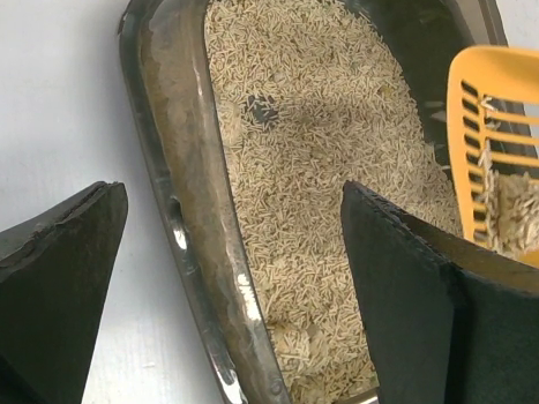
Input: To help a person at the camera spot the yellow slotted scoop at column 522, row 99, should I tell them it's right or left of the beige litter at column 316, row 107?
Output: right
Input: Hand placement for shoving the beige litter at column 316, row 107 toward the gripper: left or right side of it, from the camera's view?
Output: right
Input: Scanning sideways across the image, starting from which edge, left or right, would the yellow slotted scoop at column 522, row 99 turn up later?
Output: left
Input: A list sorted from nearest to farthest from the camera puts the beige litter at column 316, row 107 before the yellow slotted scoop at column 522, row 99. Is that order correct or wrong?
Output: wrong
